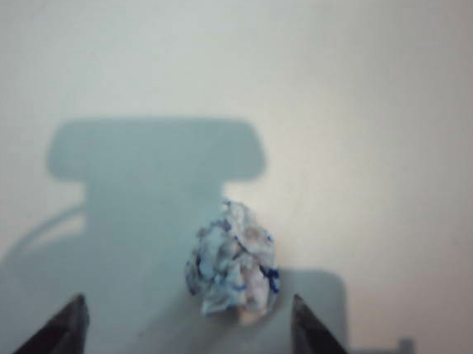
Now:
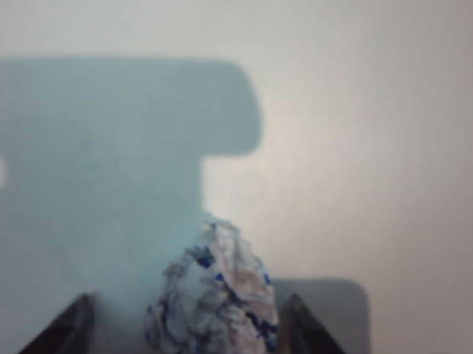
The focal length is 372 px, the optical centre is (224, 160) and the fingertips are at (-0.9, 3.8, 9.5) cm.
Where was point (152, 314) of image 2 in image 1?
[190, 264]
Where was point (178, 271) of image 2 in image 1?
[205, 233]
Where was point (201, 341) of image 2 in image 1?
[223, 275]
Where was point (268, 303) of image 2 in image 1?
[270, 254]
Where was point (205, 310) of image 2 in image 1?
[224, 257]
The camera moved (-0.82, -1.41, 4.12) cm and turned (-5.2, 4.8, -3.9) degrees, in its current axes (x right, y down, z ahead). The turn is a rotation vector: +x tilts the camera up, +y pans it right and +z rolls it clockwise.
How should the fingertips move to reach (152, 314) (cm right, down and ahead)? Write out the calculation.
Match in image 1: (190, 264)
Lens distortion: small
With the camera's turn undone = (190, 264) rotated by (5.2, -4.8, 3.9) degrees = (153, 226)
Shift in y = 226 − 314 = -88 px
Pixels from centre = 226 − 160 = 66 px
Depth = (focal length × move down − pixels from centre × move ahead) ÷ shift = (372 × (-1.41) − 66 × 4.12) ÷ (-88) = (-524.52 − 271.92) ÷ (-88) = -796.44 ÷ (-88) = 9.1 cm
Right of the camera = (x − centre x) × depth ÷ focal length = (152 − 224) × 9.1 ÷ 372 = -1.8 cm
Down from the camera = (y − centre y) × depth ÷ focal length = (314 − 160) × 9.1 ÷ 372 = 3.8 cm
From the fingertips = (right, down, depth) − fingertips = (-1.8, 3.8, 9.1) − (-0.9, 3.8, 9.5) = (-0.9, 0.0, -0.4) cm
Between the fingers? yes
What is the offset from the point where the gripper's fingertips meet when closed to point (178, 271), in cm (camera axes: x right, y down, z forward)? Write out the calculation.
Match in image 1: (205, 233)
Lens distortion: small
With the camera's turn undone = (205, 233) rotated by (5.2, -4.8, 3.9) degrees = (170, 196)
Shift in y = 196 − 271 = -75 px
Pixels from centre = 196 − 160 = 36 px
Depth = (focal length × move down − pixels from centre × move ahead) ÷ shift = (372 × (-1.41) − 36 × 4.12) ÷ (-75) = (-524.52 − 148.32) ÷ (-75) = -672.84 ÷ (-75) = 9.0 cm
Right of the camera = (x − centre x) × depth ÷ focal length = (178 − 224) × 9.0 ÷ 372 = -1.1 cm
Down from the camera = (y − centre y) × depth ÷ focal length = (271 − 160) × 9.0 ÷ 372 = 2.7 cm
From the fingertips = (right, down, depth) − fingertips = (-1.1, 2.7, 9.0) − (-0.9, 3.8, 9.5) = (-0.2, -1.1, -0.5) cm
Between the fingers? maybe
